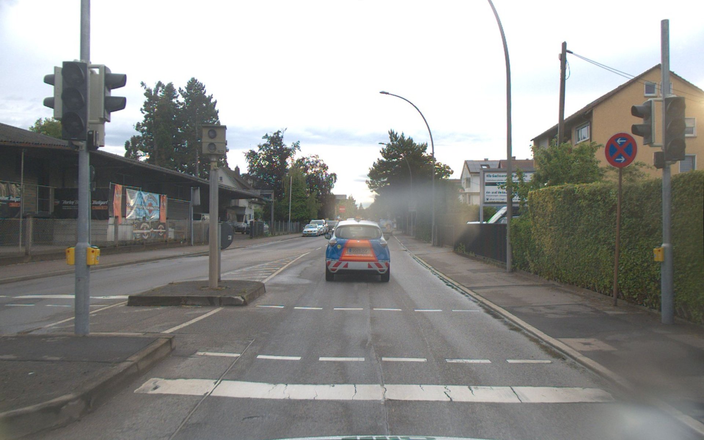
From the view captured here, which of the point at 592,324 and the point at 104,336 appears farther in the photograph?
the point at 592,324

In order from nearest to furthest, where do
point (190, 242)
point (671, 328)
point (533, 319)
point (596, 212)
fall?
point (671, 328), point (533, 319), point (596, 212), point (190, 242)

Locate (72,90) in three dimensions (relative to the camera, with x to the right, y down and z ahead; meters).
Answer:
(-3.23, -1.35, 6.70)

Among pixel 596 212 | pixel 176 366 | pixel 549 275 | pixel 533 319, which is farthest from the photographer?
pixel 549 275

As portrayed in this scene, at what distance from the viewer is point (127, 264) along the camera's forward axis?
20.9m

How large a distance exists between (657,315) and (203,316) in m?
7.21

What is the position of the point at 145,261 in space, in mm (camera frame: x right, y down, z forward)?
(-8084, 1644, 22499)

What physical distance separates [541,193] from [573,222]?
2.05 meters

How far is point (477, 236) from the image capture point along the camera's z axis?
2417 centimetres

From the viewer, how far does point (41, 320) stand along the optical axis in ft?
31.1

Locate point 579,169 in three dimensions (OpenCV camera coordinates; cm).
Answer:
(613, -122, 1636)

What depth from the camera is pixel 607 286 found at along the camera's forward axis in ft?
36.8

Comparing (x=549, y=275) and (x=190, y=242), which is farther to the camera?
(x=190, y=242)

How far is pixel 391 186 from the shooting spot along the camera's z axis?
244ft

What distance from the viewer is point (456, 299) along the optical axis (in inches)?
496

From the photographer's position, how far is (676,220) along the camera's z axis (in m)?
8.83

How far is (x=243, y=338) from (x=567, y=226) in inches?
326

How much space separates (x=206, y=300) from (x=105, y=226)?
18348 millimetres

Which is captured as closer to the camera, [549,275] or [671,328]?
[671,328]

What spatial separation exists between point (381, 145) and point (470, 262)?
1722 inches

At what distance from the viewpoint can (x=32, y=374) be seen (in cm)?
507

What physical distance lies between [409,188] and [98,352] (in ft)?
232

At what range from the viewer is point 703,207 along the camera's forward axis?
8086 millimetres
